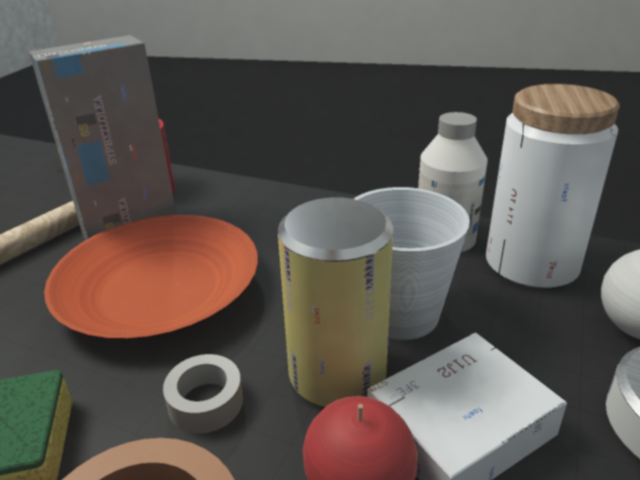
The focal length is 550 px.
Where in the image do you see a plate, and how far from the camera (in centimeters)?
[151, 276], 47.6 centimeters

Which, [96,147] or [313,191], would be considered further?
[313,191]

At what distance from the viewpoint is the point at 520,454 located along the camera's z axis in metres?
0.319

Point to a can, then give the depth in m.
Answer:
[336, 297], 0.303 m

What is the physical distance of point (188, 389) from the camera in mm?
370

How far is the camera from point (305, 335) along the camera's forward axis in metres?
0.326

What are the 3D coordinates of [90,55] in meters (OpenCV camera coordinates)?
(-0.185, -0.149, 0.436)

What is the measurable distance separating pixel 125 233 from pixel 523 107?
0.355 m

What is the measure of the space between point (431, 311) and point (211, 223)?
0.224m

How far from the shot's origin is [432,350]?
1.310 ft

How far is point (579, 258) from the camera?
0.442 metres

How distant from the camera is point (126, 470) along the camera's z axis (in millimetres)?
298

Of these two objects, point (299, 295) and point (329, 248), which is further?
point (299, 295)

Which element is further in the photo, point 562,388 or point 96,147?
point 96,147

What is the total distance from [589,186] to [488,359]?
0.501 feet

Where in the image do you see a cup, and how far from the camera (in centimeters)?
(419, 266), 36.0 centimeters

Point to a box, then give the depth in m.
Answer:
[470,415], 0.315 m

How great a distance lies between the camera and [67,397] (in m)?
0.354

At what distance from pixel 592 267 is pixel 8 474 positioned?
1.481 ft

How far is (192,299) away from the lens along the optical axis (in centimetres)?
44.8

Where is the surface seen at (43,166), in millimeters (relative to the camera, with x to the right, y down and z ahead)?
(-351, -93, 688)
